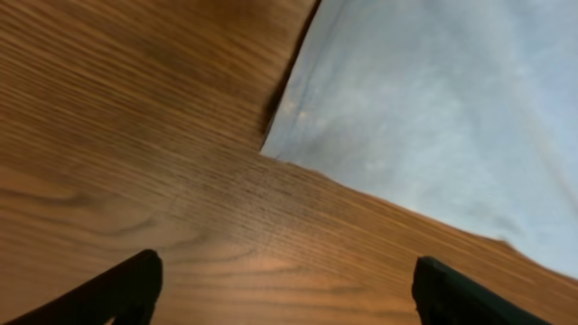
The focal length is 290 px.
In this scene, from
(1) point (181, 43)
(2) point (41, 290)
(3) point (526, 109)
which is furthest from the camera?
(2) point (41, 290)

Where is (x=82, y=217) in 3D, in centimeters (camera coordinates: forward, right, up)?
(16.3, -11.6, -3.0)

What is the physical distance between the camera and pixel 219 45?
136mm

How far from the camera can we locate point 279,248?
18.0 centimetres

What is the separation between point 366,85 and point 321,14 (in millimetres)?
40

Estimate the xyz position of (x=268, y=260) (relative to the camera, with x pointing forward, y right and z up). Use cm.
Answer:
(18.3, -1.3, -6.1)

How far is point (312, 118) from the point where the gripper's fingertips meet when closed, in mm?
81

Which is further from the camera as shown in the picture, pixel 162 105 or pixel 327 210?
pixel 327 210

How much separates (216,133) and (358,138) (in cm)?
7.5

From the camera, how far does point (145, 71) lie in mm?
137

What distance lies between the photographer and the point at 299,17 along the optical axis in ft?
0.44

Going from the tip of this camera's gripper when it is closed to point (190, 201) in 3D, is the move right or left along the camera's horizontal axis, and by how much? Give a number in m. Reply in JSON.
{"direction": "left", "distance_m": 0.055}

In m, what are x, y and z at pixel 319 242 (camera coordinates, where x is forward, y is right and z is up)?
(0.181, 0.018, -0.049)

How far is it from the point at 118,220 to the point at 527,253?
26.2cm

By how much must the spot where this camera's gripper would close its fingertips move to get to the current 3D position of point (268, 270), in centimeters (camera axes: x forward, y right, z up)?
(9.1, -1.3, -3.4)

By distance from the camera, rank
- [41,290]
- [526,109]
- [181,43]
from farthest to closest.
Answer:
[41,290] > [526,109] > [181,43]

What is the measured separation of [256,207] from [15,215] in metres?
0.13

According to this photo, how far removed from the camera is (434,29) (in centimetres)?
13.9

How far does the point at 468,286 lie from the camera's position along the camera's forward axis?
71 millimetres

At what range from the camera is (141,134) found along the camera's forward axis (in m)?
0.15

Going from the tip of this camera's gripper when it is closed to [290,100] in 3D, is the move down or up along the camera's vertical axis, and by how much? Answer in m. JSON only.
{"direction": "up", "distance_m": 0.065}

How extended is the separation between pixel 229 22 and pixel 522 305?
275 mm

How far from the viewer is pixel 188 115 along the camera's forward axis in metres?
0.15

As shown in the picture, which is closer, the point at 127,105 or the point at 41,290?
the point at 127,105

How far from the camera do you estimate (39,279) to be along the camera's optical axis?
0.576ft

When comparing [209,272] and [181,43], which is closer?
[181,43]
